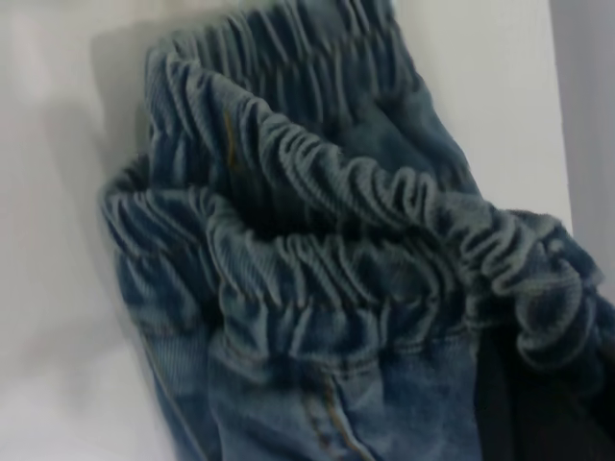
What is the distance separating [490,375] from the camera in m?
0.116

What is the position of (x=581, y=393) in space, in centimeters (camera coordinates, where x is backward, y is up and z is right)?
(-10.1, -2.7, 4.5)

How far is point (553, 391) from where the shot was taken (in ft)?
0.330

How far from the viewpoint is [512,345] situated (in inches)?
4.60

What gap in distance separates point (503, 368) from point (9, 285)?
145mm

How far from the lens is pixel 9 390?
18.3cm

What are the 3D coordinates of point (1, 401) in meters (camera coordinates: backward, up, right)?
(-0.182, -0.051, -0.096)

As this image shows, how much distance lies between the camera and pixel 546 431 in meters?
0.088

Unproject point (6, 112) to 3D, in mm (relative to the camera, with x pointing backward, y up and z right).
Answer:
(-172, 36, -89)

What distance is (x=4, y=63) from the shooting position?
0.558 feet

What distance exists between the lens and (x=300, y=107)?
220 millimetres

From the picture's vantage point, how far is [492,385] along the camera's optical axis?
114 mm

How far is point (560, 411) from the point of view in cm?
9.5
